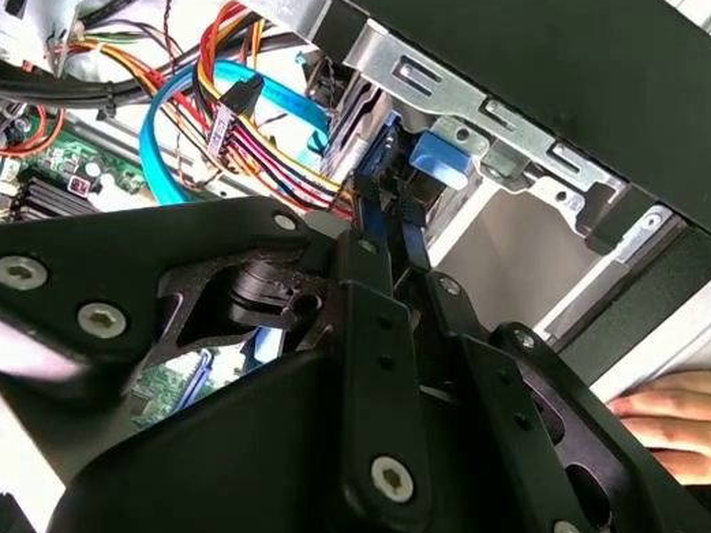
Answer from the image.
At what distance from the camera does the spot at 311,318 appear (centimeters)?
11.6 cm

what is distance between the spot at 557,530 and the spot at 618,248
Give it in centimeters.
11.0 cm

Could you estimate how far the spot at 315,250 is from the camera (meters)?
0.117 m

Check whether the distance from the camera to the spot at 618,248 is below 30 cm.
yes

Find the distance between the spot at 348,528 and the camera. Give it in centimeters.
6.1 cm

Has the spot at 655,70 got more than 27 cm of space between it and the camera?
no

